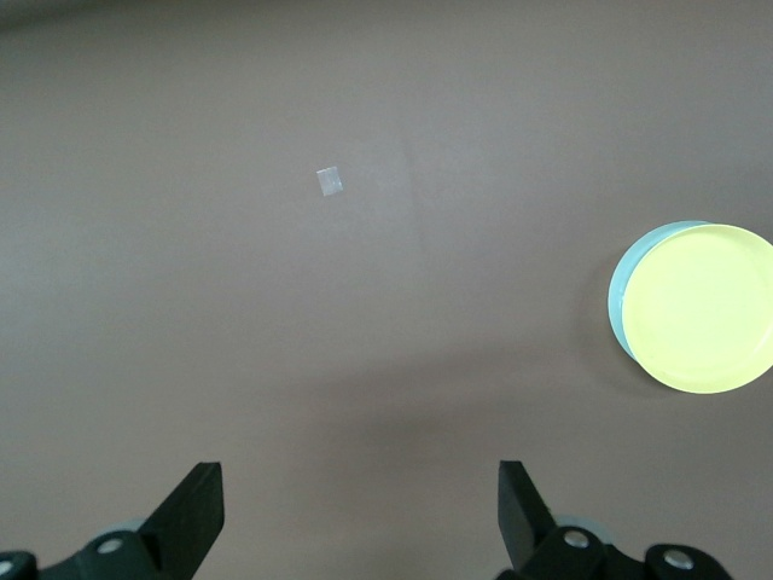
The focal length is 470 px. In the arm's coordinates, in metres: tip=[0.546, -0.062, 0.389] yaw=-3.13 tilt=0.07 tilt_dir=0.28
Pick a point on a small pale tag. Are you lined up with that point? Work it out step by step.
Small pale tag: at (329, 181)
Where the gripper would land: (404, 311)
Offset right in the picture ~ -0.085 m
Offset up in the picture ~ 0.154 m
Picture right, in the arm's axes = (cos(yaw), sin(yaw)) = (cos(-3.13), sin(-3.13)) = (-1.000, -0.012)
Picture up, in the arm's axes = (-sin(yaw), cos(yaw)) = (0.012, -1.000)
Move = offset right * picture right + offset up * picture up = -0.085 * (-1.000, -0.012) + 0.154 * (0.012, -1.000) = (0.087, -0.153) m
Target = tip + move = (0.546, -0.062) + (0.087, -0.153) = (0.633, -0.215) m
Length of the move = sqrt(0.087**2 + (-0.153)**2) = 0.176 m
Lined up (within 0.02 m)? 0.176 >= 0.02, so no
